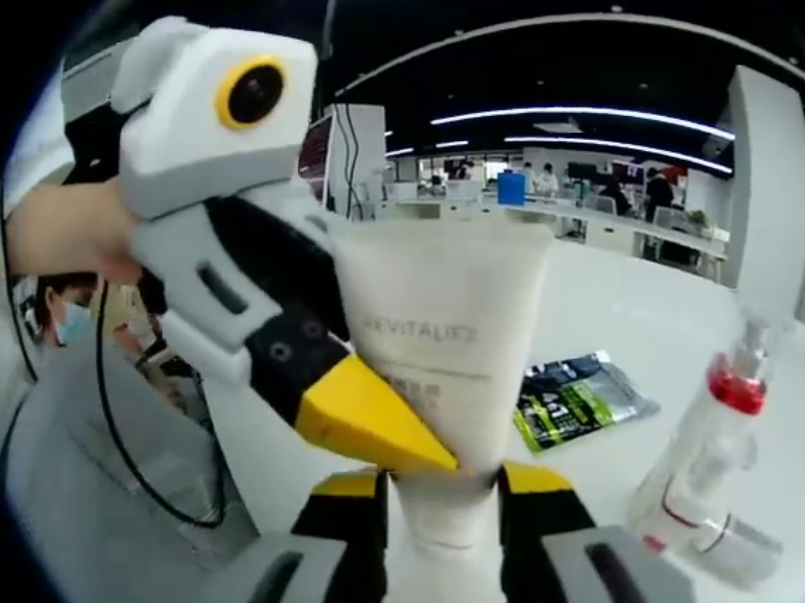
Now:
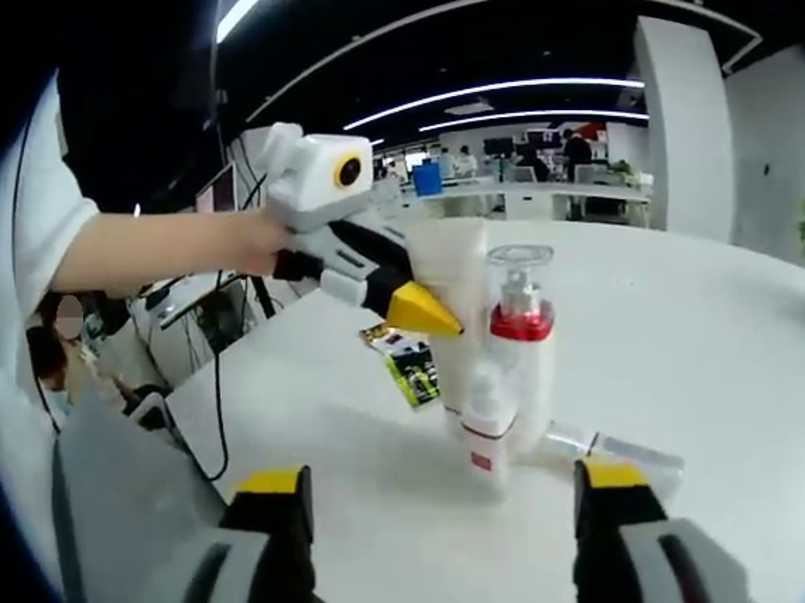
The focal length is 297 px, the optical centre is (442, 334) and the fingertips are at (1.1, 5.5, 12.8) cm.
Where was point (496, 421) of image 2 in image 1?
[707, 508]
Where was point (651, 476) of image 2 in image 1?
[760, 560]
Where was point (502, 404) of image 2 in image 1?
[720, 487]
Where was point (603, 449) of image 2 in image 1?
[736, 533]
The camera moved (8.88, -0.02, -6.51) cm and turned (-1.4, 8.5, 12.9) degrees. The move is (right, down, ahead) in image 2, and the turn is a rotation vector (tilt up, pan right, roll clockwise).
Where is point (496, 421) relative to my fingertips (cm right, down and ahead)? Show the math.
Match in image 1: (707, 508)
Lens distortion: too large to triangulate
Depth by eye ≈ 15.5 cm
Right of the camera ≈ 2.9 cm
Down from the camera ≈ 4.7 cm
Offset = (right, down, depth) - fingertips = (2.9, 4.7, 15.5) - (1.1, 5.5, 12.8) = (1.8, -0.8, 2.7) cm
Would the fingertips close on that exact spot? no
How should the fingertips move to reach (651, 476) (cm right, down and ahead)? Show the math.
Match in image 1: (760, 560)
Lens distortion: too large to triangulate
Depth by eye ≈ 16.9 cm
Right of the camera ≈ 16.3 cm
Down from the camera ≈ 11.1 cm
Offset = (right, down, depth) - fingertips = (16.3, 11.1, 16.9) - (1.1, 5.5, 12.8) = (15.2, 5.6, 4.1) cm
Would the fingertips close on that exact spot? no
